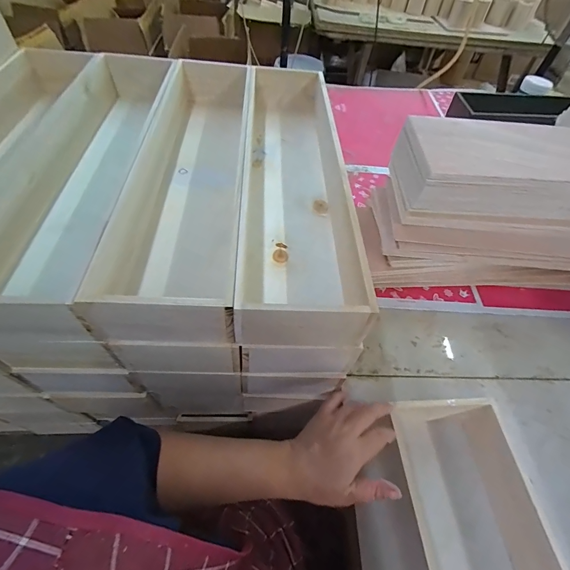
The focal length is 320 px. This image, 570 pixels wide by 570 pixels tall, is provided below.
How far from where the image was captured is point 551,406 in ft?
1.564

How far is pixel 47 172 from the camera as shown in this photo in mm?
443

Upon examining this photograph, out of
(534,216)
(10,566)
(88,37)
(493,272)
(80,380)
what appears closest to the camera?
(10,566)

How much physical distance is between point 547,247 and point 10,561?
66.9cm

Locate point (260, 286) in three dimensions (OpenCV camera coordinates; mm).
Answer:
(-31, 1, 408)

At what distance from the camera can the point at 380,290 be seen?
577 millimetres

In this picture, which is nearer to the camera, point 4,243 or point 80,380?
point 4,243

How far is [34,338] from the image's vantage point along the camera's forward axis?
1.118 feet

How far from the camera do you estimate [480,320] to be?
1.835 feet

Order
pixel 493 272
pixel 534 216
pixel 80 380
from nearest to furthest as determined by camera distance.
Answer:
pixel 80 380 < pixel 534 216 < pixel 493 272

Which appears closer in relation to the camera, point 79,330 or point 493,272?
point 79,330

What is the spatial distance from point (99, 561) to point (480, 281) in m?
0.592

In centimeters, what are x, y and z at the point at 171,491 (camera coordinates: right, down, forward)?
(-10.3, 18.7, 29.1)

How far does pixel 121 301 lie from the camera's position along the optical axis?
0.292 metres

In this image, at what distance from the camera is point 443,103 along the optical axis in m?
1.036

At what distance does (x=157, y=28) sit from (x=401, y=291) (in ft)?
4.826

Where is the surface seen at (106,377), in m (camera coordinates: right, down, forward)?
(-0.235, 0.122, 0.423)

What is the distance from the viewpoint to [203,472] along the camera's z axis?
30.6 centimetres

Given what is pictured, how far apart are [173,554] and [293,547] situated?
0.304 m

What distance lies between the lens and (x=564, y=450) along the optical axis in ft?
1.457

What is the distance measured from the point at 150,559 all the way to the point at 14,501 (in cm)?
7.2

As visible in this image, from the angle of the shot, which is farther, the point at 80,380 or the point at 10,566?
the point at 80,380

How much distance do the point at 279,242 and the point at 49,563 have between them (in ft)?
1.231
